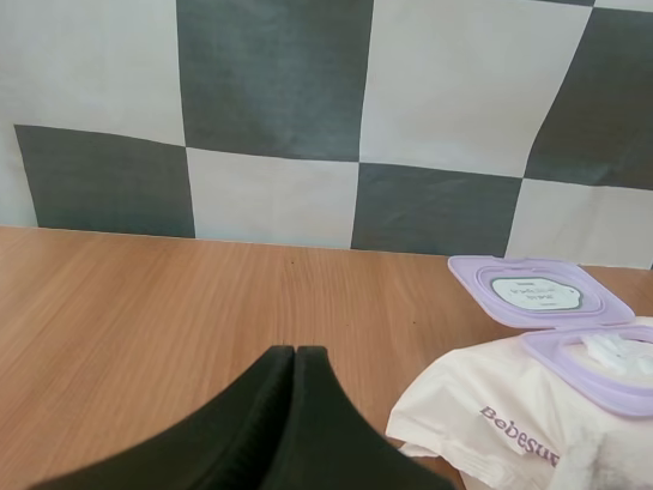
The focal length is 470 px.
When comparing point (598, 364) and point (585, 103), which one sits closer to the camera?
point (598, 364)

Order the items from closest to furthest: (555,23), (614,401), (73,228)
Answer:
(614,401), (555,23), (73,228)

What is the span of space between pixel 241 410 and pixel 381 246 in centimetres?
37.3

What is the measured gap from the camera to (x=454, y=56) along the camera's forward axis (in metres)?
0.356

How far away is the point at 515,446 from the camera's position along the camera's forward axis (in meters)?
0.194

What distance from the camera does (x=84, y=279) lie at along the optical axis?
383 mm

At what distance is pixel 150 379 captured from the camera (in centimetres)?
29.7

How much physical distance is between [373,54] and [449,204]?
0.502 feet

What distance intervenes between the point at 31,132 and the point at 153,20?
152 mm

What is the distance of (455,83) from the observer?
1.211ft

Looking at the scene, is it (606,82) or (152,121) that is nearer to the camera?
(606,82)

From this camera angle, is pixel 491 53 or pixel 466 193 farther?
pixel 466 193

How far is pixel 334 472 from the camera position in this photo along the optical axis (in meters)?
0.061

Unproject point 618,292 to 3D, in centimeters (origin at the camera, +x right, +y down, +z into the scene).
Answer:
(26.7, 4.4, 41.1)

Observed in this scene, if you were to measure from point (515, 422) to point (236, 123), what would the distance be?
310mm

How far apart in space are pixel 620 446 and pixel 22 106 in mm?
477

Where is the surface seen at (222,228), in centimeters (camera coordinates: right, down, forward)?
(-9.8, -1.6, 44.6)

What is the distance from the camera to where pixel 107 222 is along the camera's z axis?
0.449 meters

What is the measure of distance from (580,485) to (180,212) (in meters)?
0.376

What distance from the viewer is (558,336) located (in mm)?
236

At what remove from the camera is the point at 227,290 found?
38.0cm

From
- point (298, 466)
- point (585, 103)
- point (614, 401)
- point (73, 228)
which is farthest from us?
point (73, 228)

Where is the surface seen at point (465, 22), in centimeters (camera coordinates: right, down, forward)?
(10.3, -16.6, 34.0)
